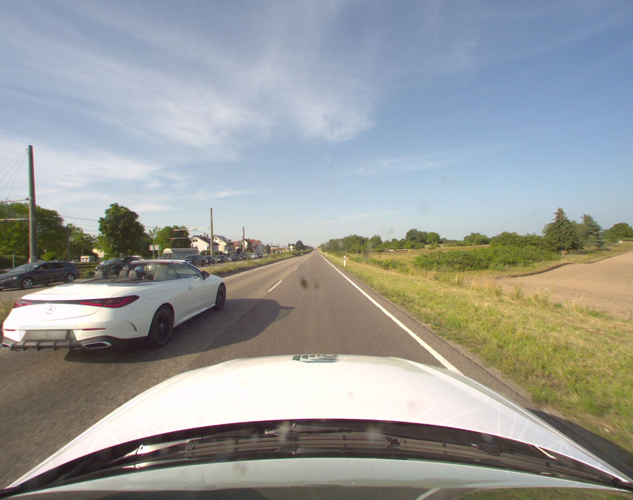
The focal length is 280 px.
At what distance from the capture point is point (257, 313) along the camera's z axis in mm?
7184

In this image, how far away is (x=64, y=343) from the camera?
9.31ft

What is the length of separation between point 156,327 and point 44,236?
45.9 meters

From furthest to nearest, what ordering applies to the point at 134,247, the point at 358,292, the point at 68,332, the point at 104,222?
the point at 134,247 > the point at 104,222 > the point at 358,292 > the point at 68,332

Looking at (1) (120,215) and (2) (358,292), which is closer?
(2) (358,292)

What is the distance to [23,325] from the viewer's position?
2.75 metres

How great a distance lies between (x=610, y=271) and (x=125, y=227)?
4480 cm

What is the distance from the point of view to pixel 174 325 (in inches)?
197

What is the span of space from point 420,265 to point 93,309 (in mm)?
26137

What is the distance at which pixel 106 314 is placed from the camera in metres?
3.39

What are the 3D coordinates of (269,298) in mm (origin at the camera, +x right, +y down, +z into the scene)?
(-1619, 1643, 9588)

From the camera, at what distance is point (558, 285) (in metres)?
17.1

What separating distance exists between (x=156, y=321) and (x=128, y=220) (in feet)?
99.0

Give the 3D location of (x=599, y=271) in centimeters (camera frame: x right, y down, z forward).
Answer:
(2480, 187, 2496)

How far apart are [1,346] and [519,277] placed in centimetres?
2826

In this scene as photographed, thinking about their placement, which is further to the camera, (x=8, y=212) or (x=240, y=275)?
(x=8, y=212)

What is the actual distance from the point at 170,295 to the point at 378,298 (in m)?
6.61

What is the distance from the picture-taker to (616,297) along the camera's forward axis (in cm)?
1213

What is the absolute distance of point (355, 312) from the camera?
721cm

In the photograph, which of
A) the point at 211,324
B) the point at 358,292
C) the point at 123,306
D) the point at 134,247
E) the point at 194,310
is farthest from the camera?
the point at 134,247

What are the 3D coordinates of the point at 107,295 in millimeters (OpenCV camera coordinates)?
(-2687, 576, 3561)

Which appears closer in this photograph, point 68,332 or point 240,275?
point 68,332

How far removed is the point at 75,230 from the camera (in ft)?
154
